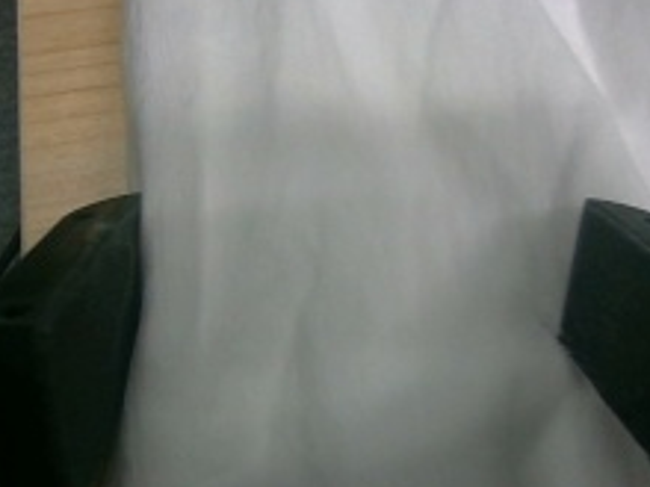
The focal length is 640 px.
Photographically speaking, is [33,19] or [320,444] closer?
[320,444]

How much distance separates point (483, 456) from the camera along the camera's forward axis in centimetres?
9.9

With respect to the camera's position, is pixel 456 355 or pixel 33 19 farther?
pixel 33 19

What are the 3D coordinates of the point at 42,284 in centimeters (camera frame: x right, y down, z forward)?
(-3.3, 0.5, 7.4)

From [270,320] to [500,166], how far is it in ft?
0.170

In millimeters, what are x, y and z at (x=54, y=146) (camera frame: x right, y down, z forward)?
(-60, -22, 139)

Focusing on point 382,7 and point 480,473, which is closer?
point 480,473

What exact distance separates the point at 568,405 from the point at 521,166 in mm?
44

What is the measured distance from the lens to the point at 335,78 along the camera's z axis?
125mm

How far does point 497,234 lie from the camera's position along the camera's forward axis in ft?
0.382

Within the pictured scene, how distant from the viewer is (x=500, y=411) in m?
0.102

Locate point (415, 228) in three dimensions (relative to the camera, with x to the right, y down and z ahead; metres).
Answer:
(0.016, -0.003, 0.115)

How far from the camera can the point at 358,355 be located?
0.104 metres

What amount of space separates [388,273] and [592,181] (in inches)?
1.66

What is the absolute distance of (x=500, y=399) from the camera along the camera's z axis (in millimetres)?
103

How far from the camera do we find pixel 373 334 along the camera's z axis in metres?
0.106

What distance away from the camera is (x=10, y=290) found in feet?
0.240

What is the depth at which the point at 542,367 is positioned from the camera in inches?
4.19

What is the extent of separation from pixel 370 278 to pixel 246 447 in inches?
1.35

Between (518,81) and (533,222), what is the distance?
1.18 inches

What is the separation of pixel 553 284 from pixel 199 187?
0.213 feet
